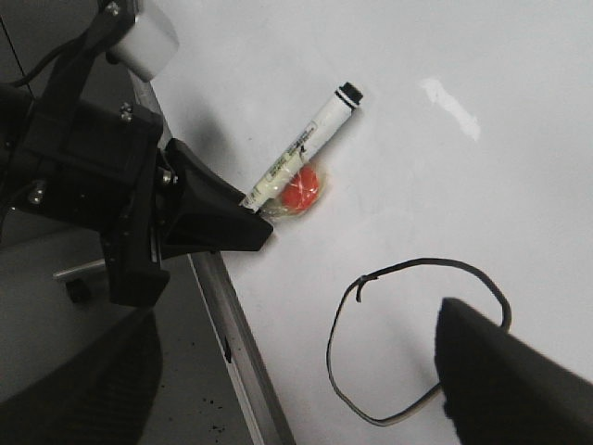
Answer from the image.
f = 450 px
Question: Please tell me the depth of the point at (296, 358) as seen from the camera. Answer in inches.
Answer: 10.8 inches

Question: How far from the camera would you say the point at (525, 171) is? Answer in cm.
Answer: 20.3 centimeters

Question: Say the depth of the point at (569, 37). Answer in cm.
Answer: 20.0 centimeters

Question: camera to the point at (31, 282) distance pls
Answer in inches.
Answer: 49.0 inches

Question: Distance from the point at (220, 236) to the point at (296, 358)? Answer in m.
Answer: 0.086 meters

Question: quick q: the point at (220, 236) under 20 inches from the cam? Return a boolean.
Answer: true

